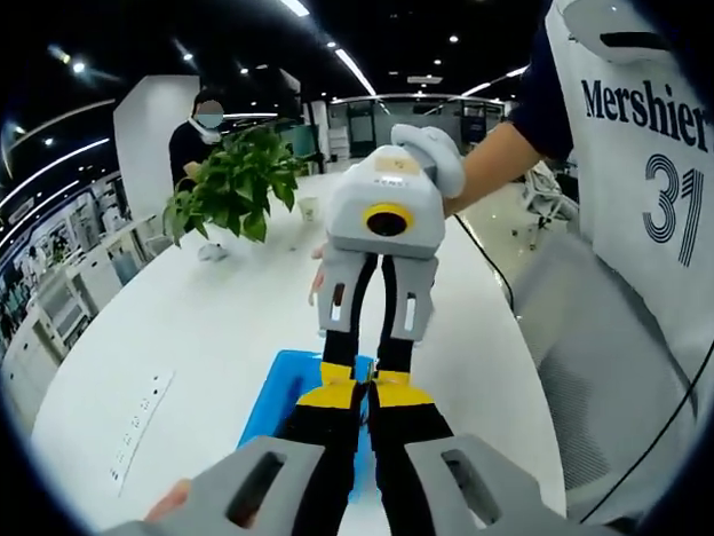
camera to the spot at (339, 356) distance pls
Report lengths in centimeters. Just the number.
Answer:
15.0
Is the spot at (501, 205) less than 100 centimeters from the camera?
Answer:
nope
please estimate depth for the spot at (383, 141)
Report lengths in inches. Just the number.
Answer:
225.1
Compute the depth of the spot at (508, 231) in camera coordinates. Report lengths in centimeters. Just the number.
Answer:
220.7
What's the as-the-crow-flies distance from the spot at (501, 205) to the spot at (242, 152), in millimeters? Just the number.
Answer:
3440
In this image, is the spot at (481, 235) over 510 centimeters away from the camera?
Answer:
nope
